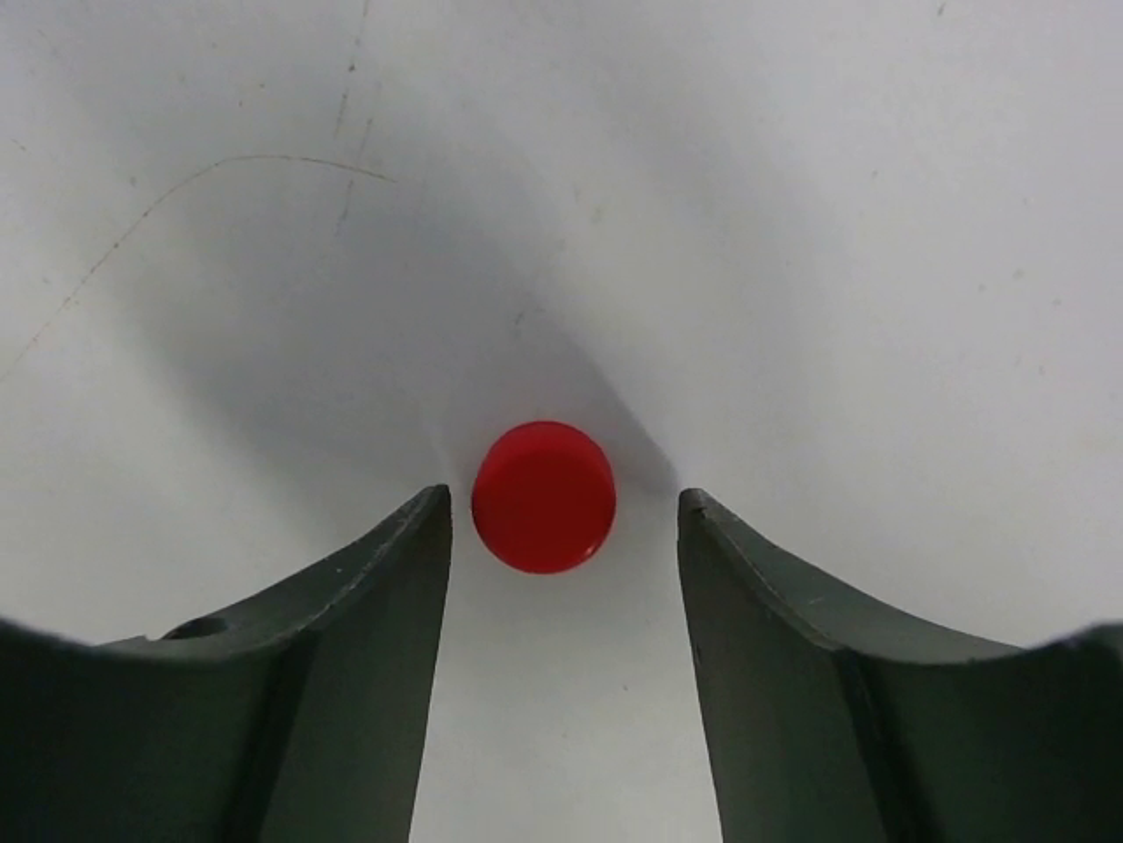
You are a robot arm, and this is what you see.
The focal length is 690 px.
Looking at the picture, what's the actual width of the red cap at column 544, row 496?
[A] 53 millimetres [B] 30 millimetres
[B] 30 millimetres
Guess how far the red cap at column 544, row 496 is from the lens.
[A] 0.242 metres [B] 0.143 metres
[B] 0.143 metres
